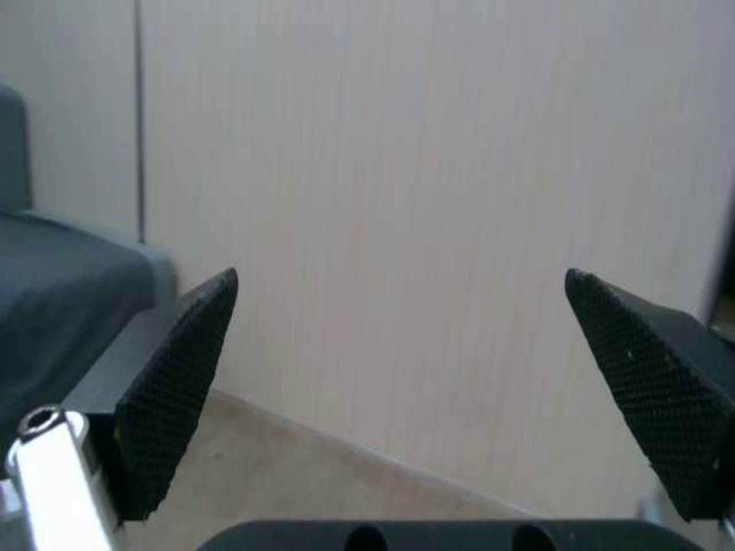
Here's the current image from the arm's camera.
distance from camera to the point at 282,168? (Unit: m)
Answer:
roughly 0.879 m
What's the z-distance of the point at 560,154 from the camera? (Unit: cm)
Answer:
roughly 69.5 cm
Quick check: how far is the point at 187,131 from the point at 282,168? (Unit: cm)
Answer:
roughly 28.0 cm
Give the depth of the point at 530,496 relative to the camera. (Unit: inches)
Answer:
roughly 33.6 in
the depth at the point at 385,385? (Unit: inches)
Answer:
roughly 35.8 in
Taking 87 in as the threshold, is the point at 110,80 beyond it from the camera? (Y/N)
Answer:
N
